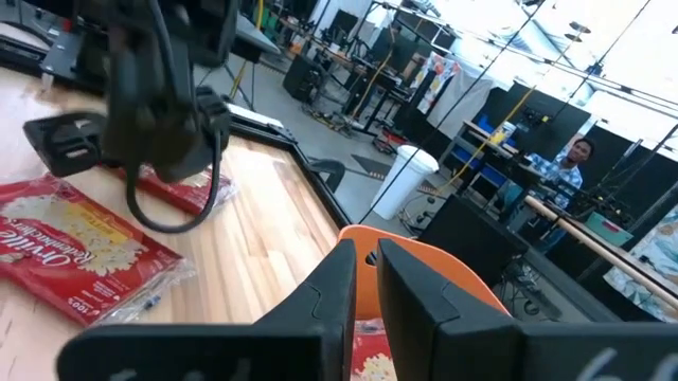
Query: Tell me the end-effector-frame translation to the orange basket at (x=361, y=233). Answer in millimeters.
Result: 14 mm right, 99 mm down and 203 mm forward.
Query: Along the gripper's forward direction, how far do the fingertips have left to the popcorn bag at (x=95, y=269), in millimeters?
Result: 149 mm.
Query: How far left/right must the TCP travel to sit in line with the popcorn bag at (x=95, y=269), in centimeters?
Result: 21.3 cm left.
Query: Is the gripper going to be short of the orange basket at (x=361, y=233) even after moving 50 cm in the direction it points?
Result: Nope.
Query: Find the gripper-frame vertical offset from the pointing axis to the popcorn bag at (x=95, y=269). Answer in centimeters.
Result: 10.6 cm down.
